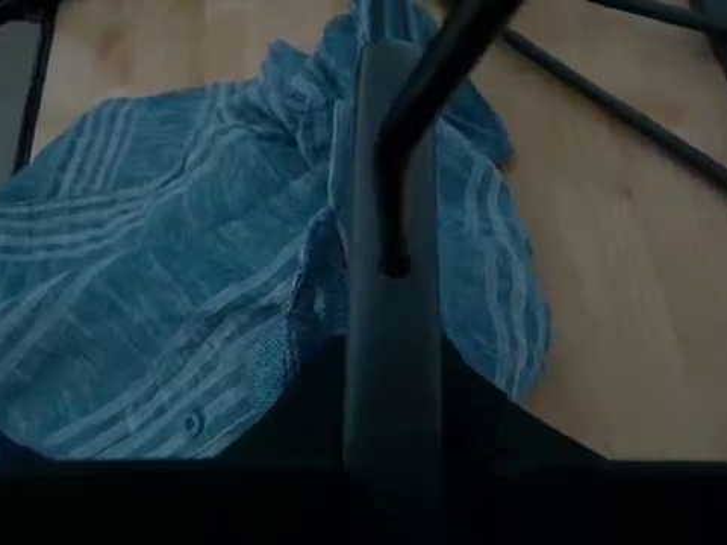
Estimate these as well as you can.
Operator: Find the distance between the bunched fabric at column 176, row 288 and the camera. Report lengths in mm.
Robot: 292
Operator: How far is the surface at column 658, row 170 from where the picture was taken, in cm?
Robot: 30.9
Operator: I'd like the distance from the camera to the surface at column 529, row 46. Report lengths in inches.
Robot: 13.9
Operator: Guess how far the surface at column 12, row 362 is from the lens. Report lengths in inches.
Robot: 11.9
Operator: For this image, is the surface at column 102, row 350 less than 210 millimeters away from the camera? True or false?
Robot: false
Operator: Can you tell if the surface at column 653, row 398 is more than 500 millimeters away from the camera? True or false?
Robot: false
